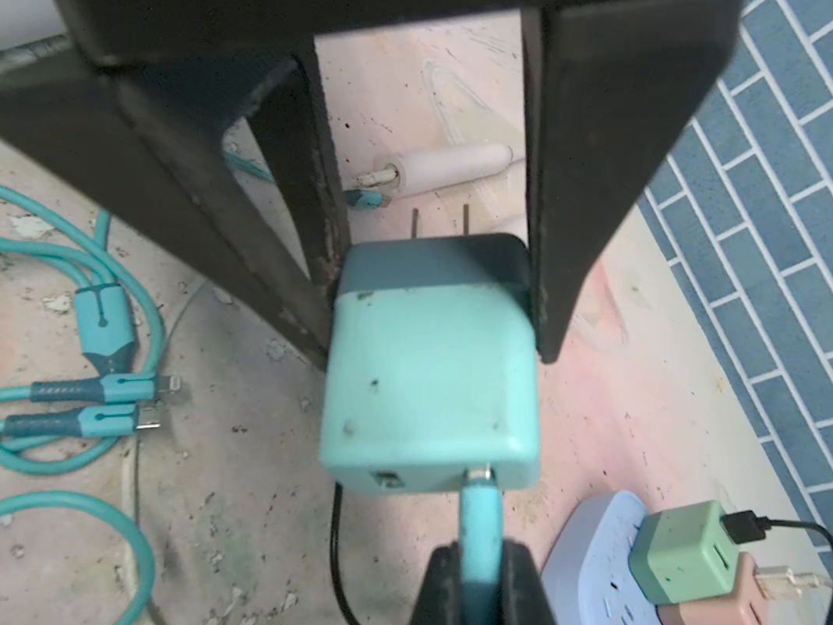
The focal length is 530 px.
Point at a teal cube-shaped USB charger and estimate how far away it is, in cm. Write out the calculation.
Location: (432, 391)
Opposite edges: (327, 368), (535, 360)
Apparent size = √((535 − 327)² + (368 − 360)²) = 208 px
Actual size ≈ 3.9 cm
Depth = focal length × actual size ÷ apparent size = 530 × 3.9 ÷ 208 = 9.9 cm
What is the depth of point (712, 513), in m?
0.278
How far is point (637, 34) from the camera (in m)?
0.055
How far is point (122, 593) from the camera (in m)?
0.157
